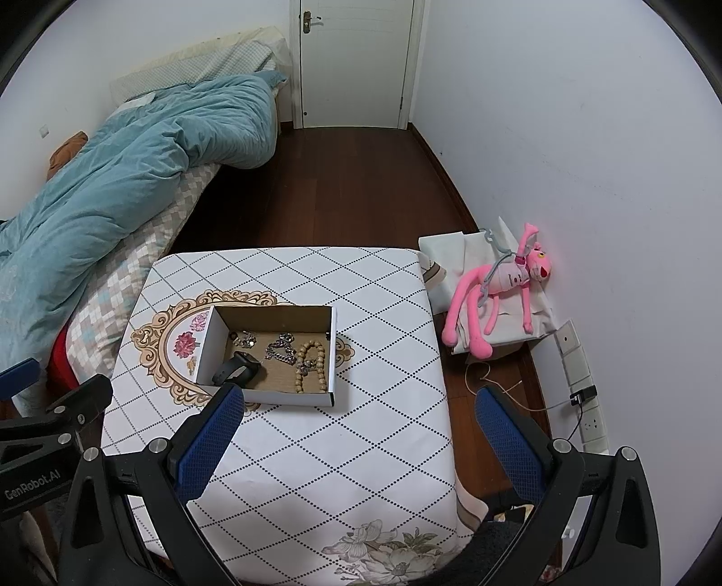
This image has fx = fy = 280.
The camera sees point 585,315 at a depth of 558 mm.
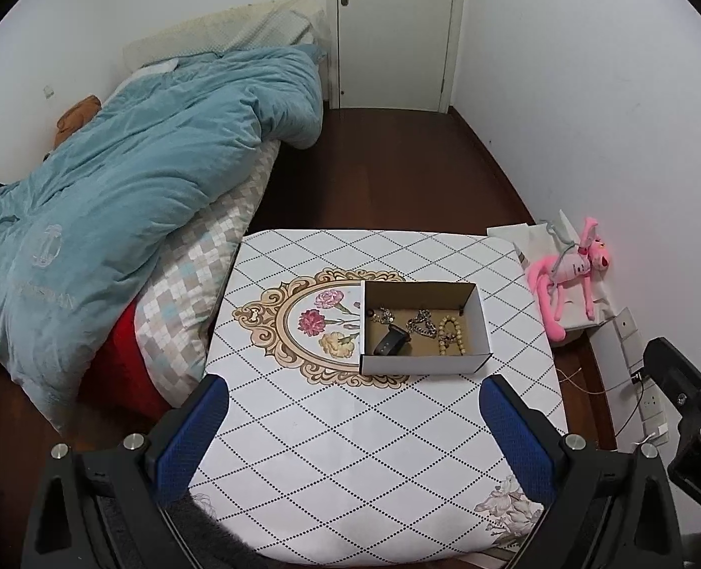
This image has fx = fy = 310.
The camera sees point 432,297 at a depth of 472 mm.
